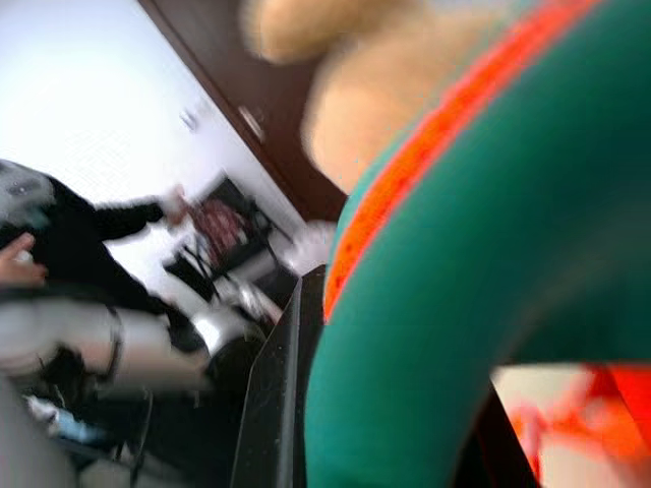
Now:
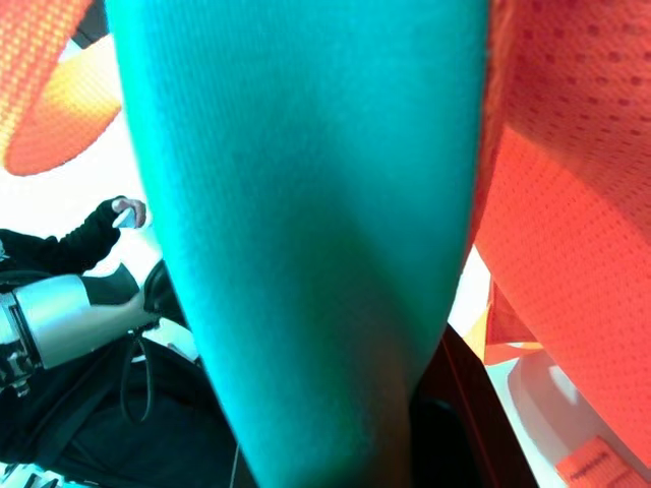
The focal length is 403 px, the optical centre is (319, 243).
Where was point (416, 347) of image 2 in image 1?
on the gripper
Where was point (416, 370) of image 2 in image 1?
on the gripper
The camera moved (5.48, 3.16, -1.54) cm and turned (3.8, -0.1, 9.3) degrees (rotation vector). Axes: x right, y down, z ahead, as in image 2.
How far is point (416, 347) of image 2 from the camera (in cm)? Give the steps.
In image 1: it moves with the camera, so can't triangulate
Depth ≈ 6.1 cm
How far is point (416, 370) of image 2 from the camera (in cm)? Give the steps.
In image 1: it moves with the camera, so can't triangulate
Depth ≈ 6.2 cm
